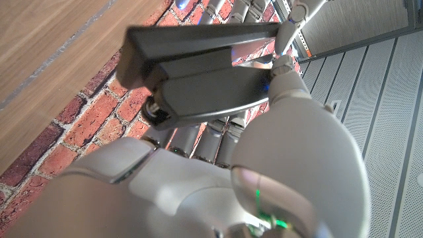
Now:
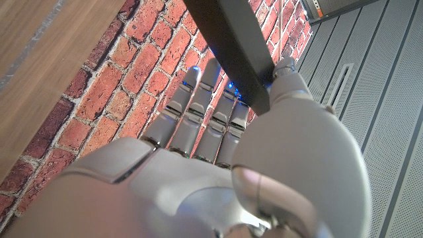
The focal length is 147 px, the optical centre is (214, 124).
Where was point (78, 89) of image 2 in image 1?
[71, 115]
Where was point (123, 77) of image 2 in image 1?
[119, 105]
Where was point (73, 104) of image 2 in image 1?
[63, 129]
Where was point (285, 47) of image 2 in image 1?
hidden
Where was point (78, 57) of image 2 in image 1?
[76, 85]
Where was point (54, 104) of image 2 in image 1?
[43, 129]
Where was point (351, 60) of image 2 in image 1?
[339, 96]
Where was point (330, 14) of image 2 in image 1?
[318, 55]
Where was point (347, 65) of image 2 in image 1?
[335, 102]
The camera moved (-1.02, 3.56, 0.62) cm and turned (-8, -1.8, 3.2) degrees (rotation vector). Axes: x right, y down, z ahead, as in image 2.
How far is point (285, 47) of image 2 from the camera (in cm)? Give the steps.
Same point in image 1: hidden, so can't triangulate
Estimated depth ≈ 88.7 cm
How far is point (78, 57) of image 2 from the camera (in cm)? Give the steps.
Same point in image 1: (76, 85)
Lens distortion: small, but non-square pixels can throw off triangulation
Estimated depth ≈ 40.7 cm
